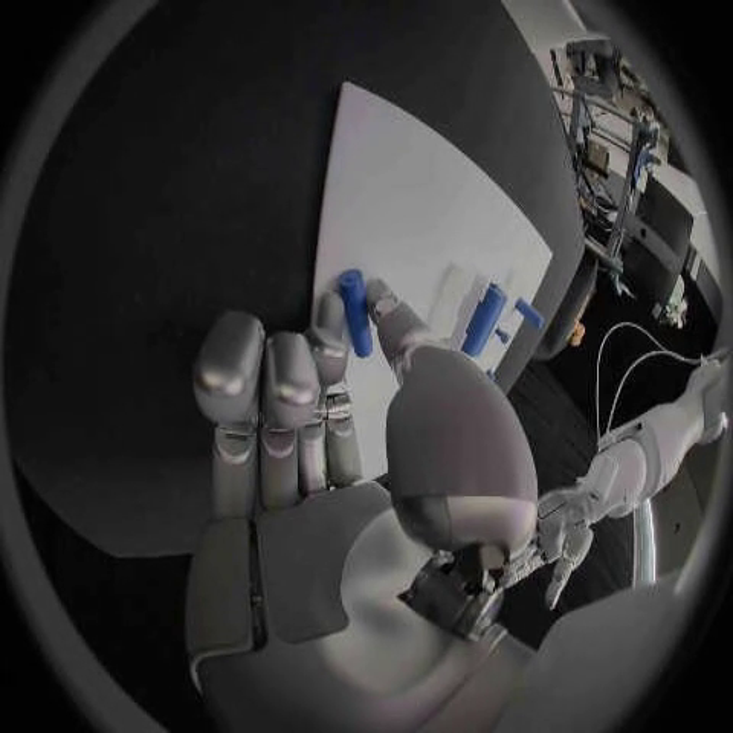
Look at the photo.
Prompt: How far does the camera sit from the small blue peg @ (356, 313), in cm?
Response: Depth: 12.3 cm.

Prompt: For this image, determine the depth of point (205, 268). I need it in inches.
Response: Close to 3.2 in.

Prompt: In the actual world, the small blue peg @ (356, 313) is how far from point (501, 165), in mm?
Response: That's roughly 163 mm.

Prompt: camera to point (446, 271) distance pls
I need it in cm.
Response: I'd estimate 15.0 cm.

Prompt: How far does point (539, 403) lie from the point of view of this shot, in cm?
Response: 144.9 cm from the camera.

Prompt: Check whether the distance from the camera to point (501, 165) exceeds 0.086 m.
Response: yep

